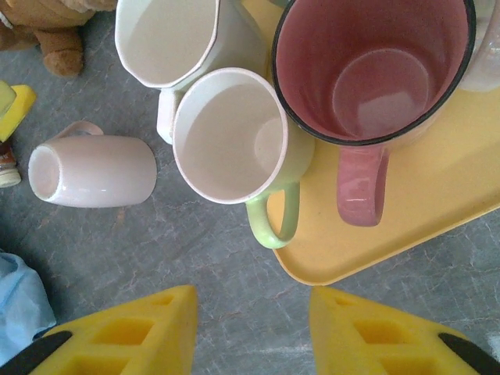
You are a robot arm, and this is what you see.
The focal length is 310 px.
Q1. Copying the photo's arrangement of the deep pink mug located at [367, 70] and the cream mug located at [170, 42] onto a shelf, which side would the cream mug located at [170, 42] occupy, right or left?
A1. left

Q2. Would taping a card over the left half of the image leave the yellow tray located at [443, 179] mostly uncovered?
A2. yes

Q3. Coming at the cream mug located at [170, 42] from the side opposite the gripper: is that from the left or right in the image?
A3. left

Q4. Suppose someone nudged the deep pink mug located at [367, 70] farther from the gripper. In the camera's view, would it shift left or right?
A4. right

